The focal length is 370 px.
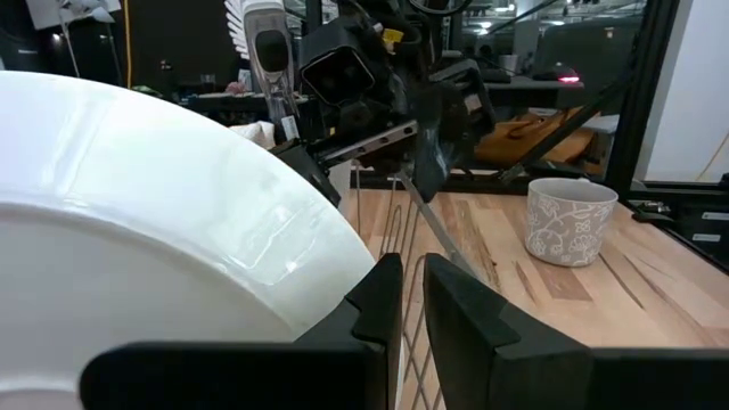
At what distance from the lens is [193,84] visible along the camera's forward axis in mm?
2434

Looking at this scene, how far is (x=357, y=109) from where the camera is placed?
11.16 inches

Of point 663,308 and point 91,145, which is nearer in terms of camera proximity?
point 91,145

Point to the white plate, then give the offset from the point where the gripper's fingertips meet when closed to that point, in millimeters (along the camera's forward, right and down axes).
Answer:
(149, 216), offset (-7, -71, -17)

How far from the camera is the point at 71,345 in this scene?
4.55 inches

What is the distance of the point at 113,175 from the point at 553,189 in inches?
21.58

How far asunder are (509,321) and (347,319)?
0.029 metres

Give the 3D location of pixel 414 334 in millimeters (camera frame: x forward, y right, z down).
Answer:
(348, 44, 118)

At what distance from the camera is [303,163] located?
0.284m

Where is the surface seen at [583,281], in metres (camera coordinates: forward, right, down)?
(0.430, 0.254, 0.086)

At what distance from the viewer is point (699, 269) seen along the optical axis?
1.500ft

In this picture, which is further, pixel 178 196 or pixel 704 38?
pixel 704 38

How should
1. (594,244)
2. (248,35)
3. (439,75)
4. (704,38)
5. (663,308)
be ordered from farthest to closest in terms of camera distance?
(704,38), (594,244), (663,308), (248,35), (439,75)

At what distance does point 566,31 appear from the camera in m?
1.798

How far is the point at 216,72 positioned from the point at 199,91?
173 mm

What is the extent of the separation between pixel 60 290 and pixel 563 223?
1.589 ft

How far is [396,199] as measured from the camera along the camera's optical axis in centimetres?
68.3

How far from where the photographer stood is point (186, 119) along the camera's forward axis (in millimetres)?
119

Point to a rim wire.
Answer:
(401, 246)
